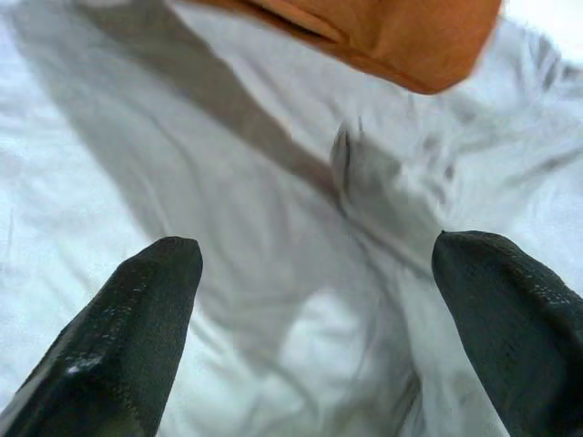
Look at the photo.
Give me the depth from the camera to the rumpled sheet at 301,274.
27.3 cm, roughly.
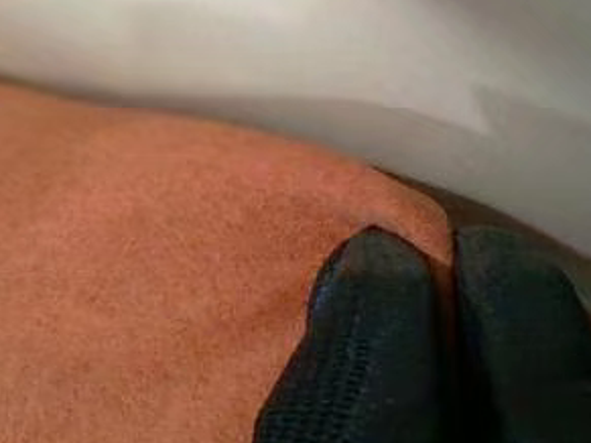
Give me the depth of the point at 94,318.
11.4 cm, roughly.
